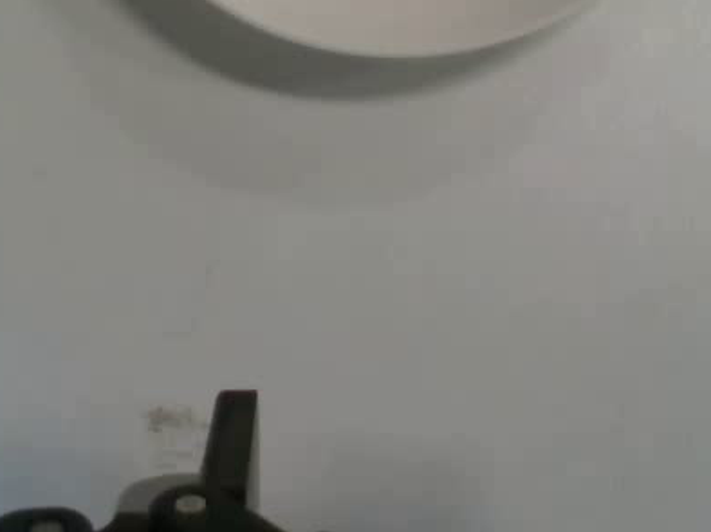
1. camera to the surface at (435, 204) distance pls
Around 31 centimetres.
2. Work out how far the surface at (175, 296) is from the camera's viewpoint.
Around 31 centimetres.
3. Please determine how far apart the surface at (580, 444) and the surface at (435, 204) are.
Around 8 centimetres.
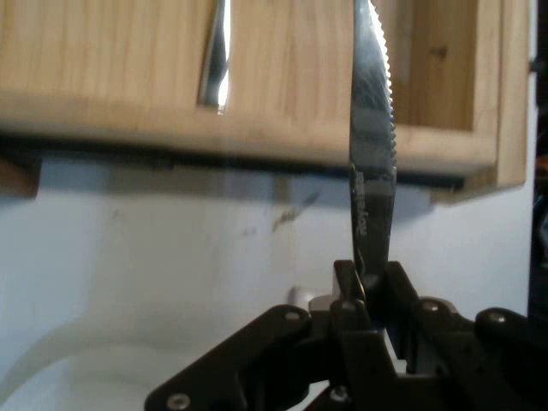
4. camera to the surface at (253, 17) distance pls
Around 38 centimetres.
5. Work out how far the surface at (324, 318) is from the camera's viewpoint.
Around 14 centimetres.
6. Please determine how far apart the surface at (324, 318) and the surface at (481, 163) are.
Around 21 centimetres.
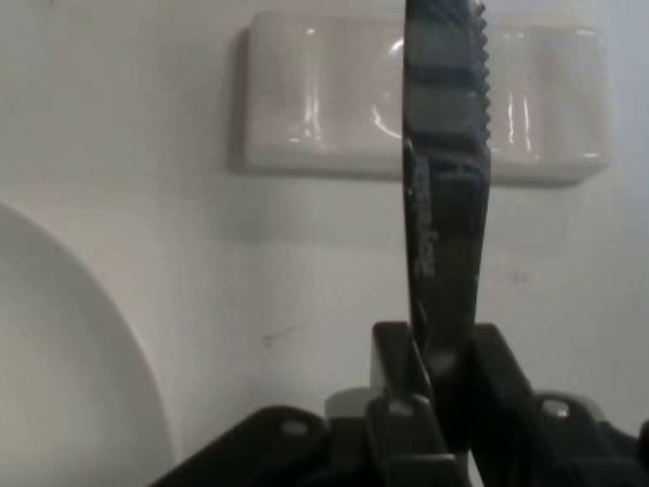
7. camera to the surface at (39, 20) distance pls
Around 29 centimetres.
8. Work out how far the surface at (607, 162) is from the camera's viewpoint.
Around 28 centimetres.
9. Please determine how far apart the surface at (607, 162) and the surface at (451, 363) are.
Around 13 centimetres.
